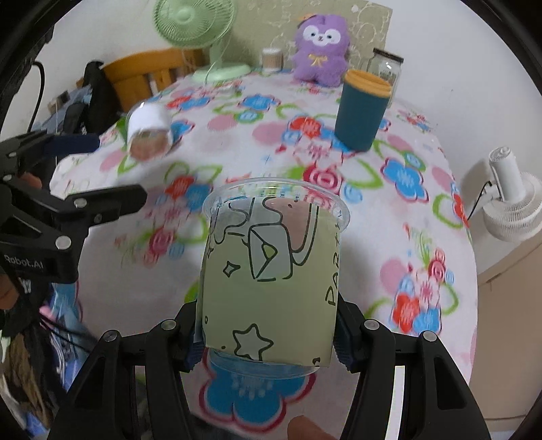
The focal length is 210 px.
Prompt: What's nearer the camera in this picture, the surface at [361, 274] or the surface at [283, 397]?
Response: The surface at [283, 397].

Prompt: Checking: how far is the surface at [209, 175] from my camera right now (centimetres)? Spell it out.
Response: Twenty-three centimetres.

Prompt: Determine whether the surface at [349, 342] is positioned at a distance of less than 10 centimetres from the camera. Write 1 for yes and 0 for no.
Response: 1

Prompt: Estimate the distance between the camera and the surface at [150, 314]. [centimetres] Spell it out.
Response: Fifteen centimetres.

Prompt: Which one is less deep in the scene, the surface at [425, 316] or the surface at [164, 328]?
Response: The surface at [164, 328].

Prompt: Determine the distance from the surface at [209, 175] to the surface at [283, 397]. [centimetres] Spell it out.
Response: Twenty-four centimetres.

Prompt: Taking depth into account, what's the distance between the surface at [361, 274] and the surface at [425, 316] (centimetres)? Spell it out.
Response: Eight centimetres.

